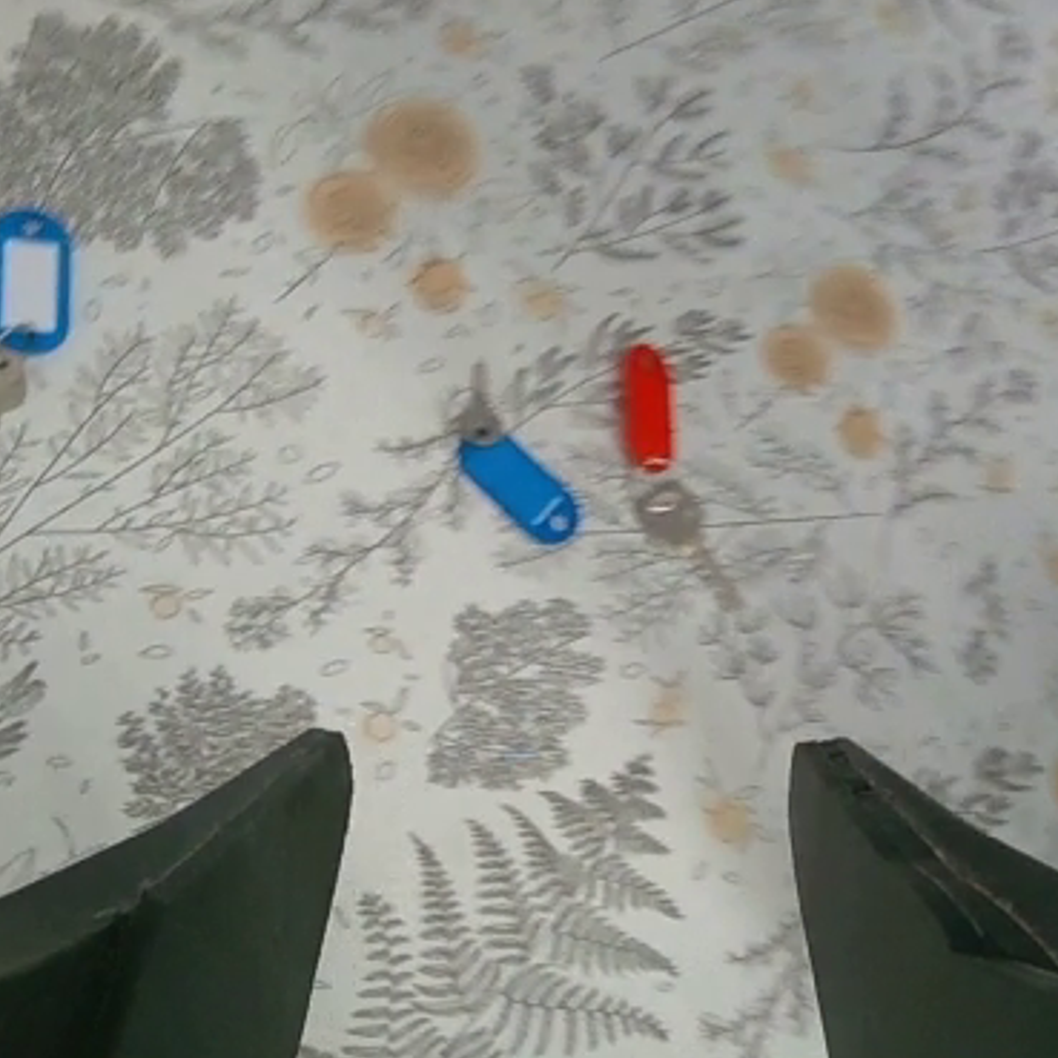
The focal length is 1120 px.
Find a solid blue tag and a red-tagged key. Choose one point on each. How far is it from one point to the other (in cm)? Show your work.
Solid blue tag: pixel (500, 465), depth ≈ 37.5 cm
Red-tagged key: pixel (646, 371), depth ≈ 40.1 cm
Offset across the image ≈ 6.3 cm
Depth offset = 40.1 - 37.5 = 2.6 cm
Total distance = √(offset across the image² + depth offset²) = √(6.3² + 2.6²) = 6.8 cm
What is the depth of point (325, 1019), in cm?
31.5
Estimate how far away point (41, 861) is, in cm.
29.8
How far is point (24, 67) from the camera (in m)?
0.35
